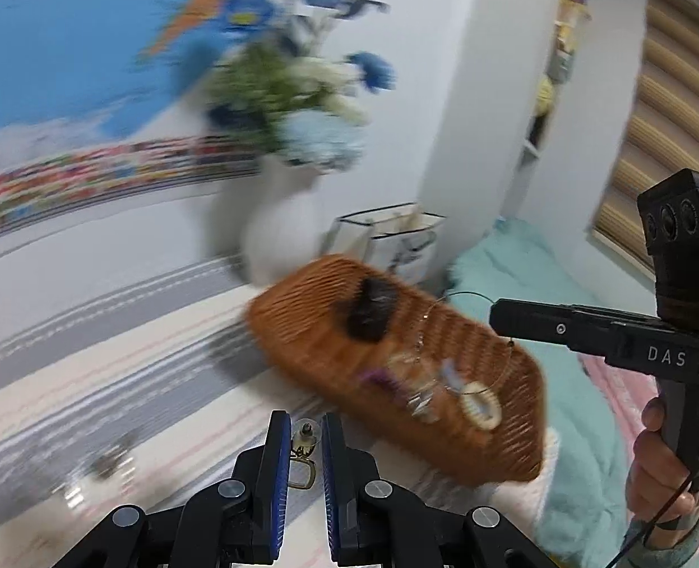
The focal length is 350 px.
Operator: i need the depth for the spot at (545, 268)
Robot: 90.6 centimetres
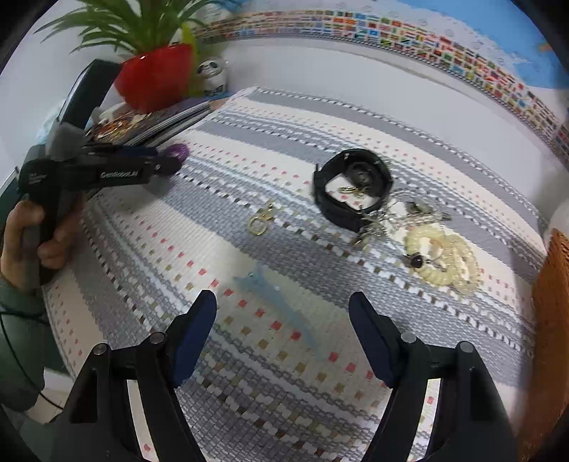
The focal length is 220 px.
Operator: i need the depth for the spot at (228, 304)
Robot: 13.3 centimetres
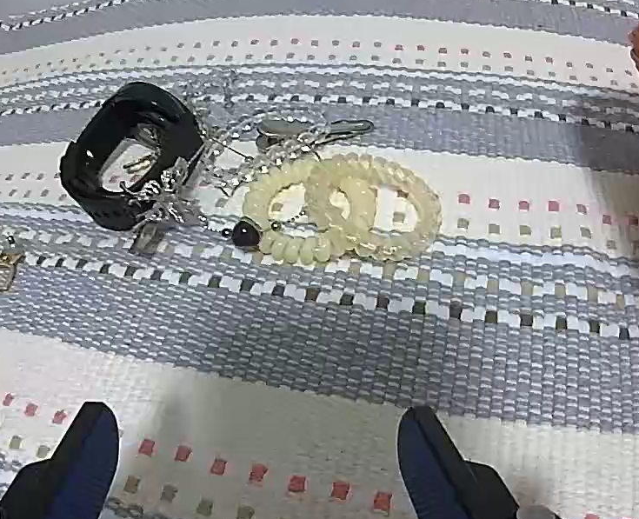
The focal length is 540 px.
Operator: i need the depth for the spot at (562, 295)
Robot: 18.1 centimetres
